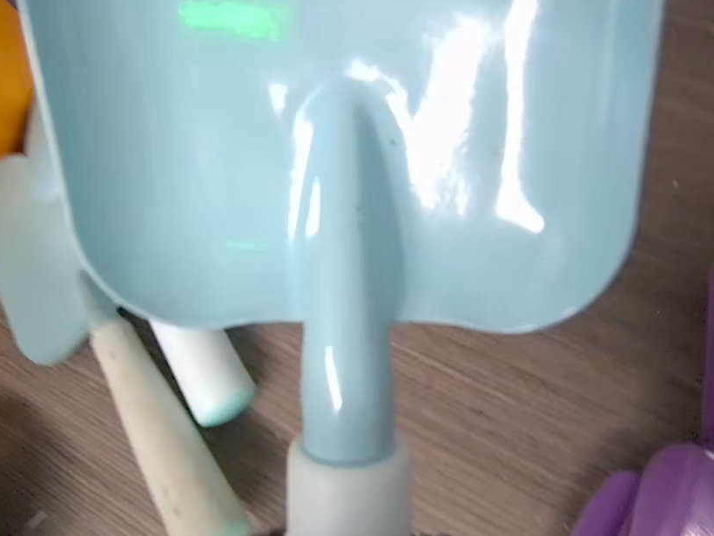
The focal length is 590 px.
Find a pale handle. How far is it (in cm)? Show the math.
Location: (205, 519)
Endpoints: (135, 458), (197, 431)
Apparent span = sqrt((197 - 135)^2 + (458 - 431)^2) = 68 px
Real span ≈ 2.4 cm
Distance from the camera = focal length * real span / apparent span = 590 * 2.4 / 68 = 20.8 cm
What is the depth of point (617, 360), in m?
0.213
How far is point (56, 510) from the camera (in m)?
0.251
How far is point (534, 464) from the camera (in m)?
0.212
